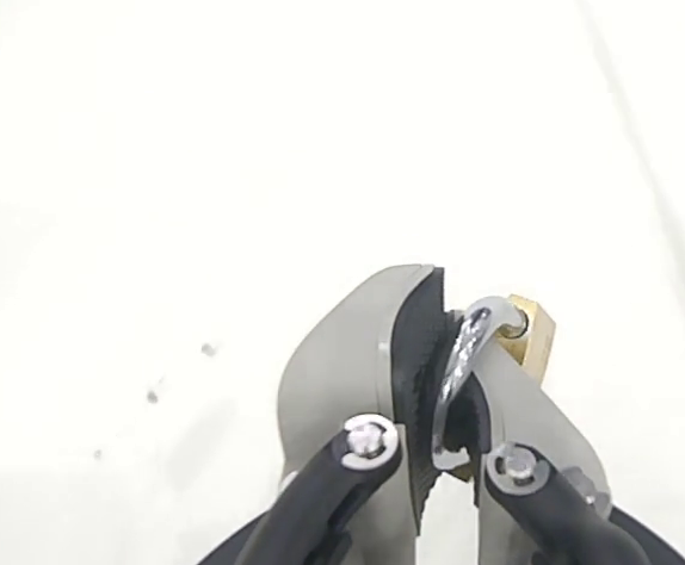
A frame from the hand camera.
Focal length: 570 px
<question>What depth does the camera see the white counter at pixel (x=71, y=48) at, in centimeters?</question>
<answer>~21.9 centimeters</answer>
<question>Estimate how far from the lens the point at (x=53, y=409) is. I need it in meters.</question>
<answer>~0.203 meters</answer>
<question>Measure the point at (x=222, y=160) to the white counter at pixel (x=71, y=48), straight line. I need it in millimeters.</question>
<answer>~67 millimeters</answer>
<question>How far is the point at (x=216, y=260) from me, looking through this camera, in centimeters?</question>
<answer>~20.3 centimeters</answer>
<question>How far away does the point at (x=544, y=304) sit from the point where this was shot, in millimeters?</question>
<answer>~189 millimeters</answer>
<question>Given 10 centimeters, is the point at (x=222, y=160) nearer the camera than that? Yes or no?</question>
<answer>No</answer>
